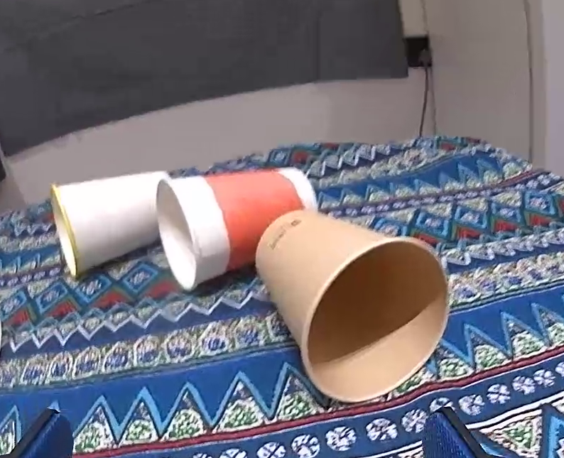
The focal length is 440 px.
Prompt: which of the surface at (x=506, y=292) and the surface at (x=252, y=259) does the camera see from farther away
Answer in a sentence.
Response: The surface at (x=252, y=259) is deeper.

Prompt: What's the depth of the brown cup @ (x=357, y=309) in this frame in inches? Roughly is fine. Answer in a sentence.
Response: The camera is 8 inches from the brown cup @ (x=357, y=309).

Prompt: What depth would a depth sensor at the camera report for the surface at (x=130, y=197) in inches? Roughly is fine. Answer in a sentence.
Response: I'd say 12 inches.

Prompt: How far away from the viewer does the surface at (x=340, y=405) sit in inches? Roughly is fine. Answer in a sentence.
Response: The camera is 7 inches from the surface at (x=340, y=405).

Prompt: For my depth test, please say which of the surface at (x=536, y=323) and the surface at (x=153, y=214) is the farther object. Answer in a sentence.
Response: The surface at (x=153, y=214) lies farther out.

